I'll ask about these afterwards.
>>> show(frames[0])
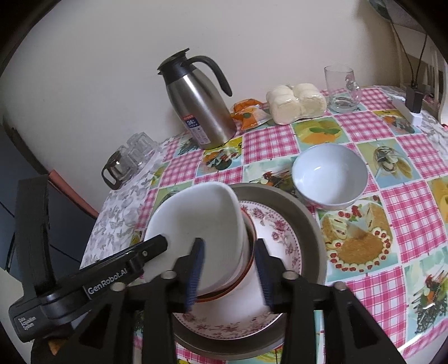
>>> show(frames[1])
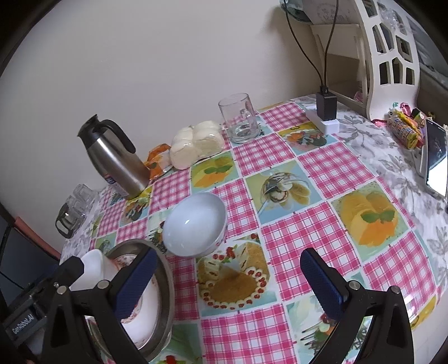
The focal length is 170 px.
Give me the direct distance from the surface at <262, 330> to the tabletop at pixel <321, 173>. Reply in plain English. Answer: 280 mm
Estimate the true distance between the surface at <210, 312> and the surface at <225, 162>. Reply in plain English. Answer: It comes to 316 mm.
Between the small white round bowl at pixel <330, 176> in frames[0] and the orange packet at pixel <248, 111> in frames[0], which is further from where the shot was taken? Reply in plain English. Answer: Looks like the orange packet.
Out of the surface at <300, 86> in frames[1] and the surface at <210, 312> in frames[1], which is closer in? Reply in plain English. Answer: the surface at <210, 312> in frames[1]
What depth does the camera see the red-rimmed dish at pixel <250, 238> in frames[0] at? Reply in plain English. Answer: Close to 154 mm.
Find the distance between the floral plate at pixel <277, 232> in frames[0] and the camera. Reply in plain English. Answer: 201 mm.
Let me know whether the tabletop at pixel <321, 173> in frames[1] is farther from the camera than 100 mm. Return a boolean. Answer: true
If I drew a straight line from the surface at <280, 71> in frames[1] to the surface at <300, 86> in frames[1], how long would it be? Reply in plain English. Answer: Approximately 101 mm.
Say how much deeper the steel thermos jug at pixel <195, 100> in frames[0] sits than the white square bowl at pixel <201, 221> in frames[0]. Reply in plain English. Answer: Just about 176 mm.
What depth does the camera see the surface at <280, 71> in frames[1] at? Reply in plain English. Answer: Its depth is about 463 mm.
